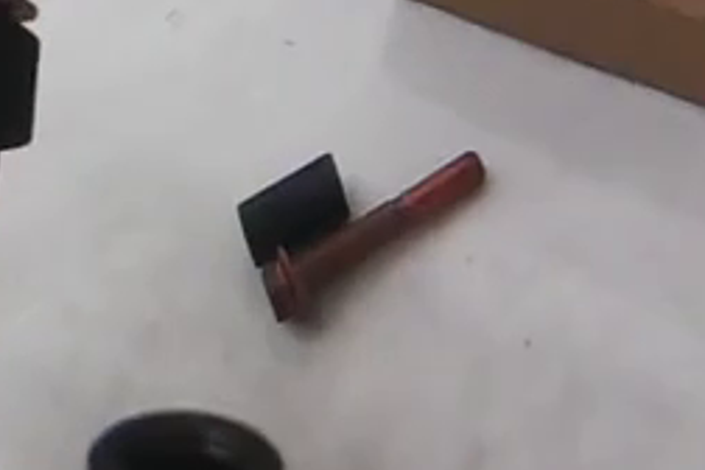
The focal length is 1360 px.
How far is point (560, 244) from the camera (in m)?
0.353
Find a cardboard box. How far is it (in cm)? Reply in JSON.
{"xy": [608, 34], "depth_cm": 35.6}
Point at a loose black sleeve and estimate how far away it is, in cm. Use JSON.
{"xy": [292, 208], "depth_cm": 37.1}
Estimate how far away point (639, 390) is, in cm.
32.7
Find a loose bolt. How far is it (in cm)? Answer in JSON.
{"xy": [381, 233], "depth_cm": 36.9}
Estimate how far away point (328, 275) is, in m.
0.370
